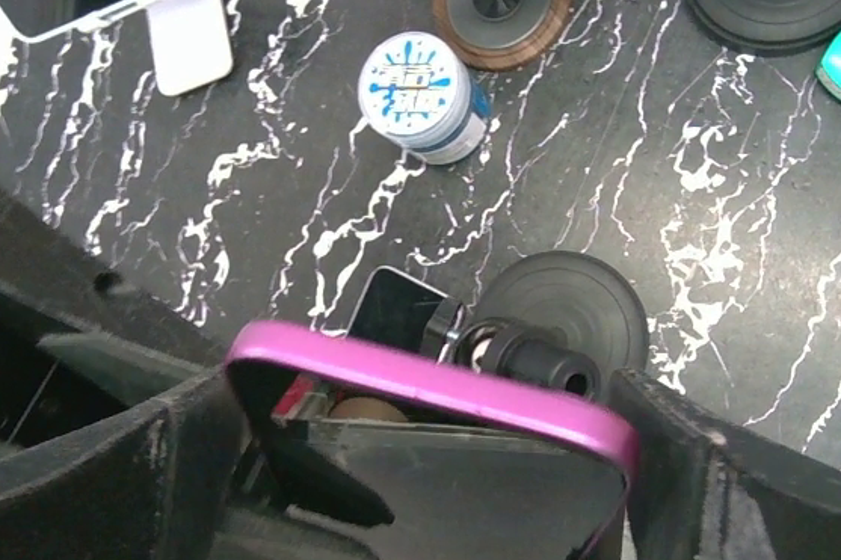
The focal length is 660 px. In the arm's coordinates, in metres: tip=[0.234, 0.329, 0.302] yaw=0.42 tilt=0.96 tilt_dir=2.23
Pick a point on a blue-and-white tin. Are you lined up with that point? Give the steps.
Blue-and-white tin: at (423, 103)
Spot straight below the gripper: (424, 380)
Error right in the picture ≈ -0.079 m
Error up in the picture ≈ 0.144 m
Picture right, in the arm's axes = (cos(yaw), sin(yaw)) = (cos(0.42), sin(0.42)) = (0.913, 0.408)
Picture up, in the arm's axes = (-sin(yaw), cos(yaw)) = (-0.408, 0.913)
Move = error right * picture right + error up * picture up = -0.079 * (0.913, 0.408) + 0.144 * (-0.408, 0.913) = (-0.131, 0.099) m
Target = tip + move = (0.234, 0.329) + (-0.131, 0.099) = (0.103, 0.428) m
Distance to move = sqrt((-0.131)^2 + 0.099^2) = 0.164 m
Lined up (within 0.02 m)? 0.164 >= 0.02, so no
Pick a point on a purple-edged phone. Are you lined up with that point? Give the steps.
Purple-edged phone: at (477, 465)
Spot straight below the gripper: (424, 380)
Error right in the picture ≈ 0.020 m
Error up in the picture ≈ -0.014 m
Picture right, in the arm's axes = (cos(yaw), sin(yaw)) = (cos(0.42), sin(0.42)) = (0.913, 0.408)
Picture up, in the arm's axes = (-sin(yaw), cos(yaw)) = (-0.408, 0.913)
Move = error right * picture right + error up * picture up = 0.020 * (0.913, 0.408) + (-0.014) * (-0.408, 0.913) = (0.024, -0.005) m
Target = tip + move = (0.234, 0.329) + (0.024, -0.005) = (0.258, 0.324) m
Distance to move = sqrt(0.024^2 + (-0.005)^2) = 0.025 m
Lined up (within 0.02 m)? 0.025 >= 0.02, so no
